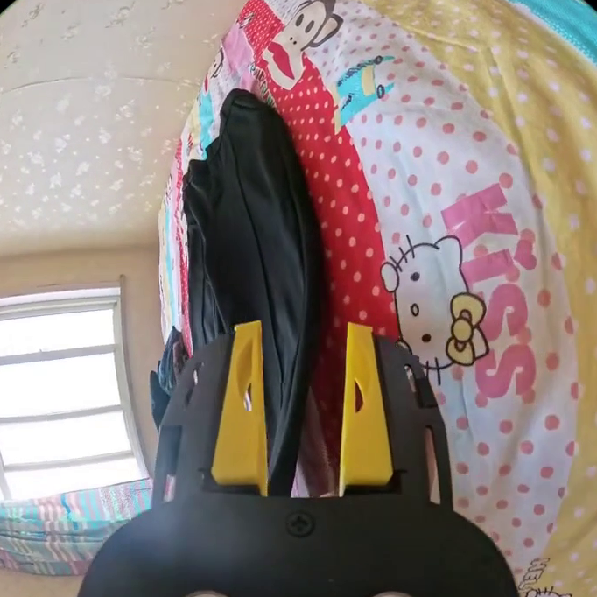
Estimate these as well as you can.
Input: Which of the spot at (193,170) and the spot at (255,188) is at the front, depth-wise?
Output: the spot at (255,188)
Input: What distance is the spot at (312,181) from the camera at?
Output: 206 millimetres
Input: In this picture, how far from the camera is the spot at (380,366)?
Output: 89 millimetres
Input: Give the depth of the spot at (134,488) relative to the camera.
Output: 937 millimetres
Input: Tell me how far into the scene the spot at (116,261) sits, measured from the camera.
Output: 1334 millimetres
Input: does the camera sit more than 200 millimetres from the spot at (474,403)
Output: no
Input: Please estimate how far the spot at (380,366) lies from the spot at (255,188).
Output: 242 millimetres
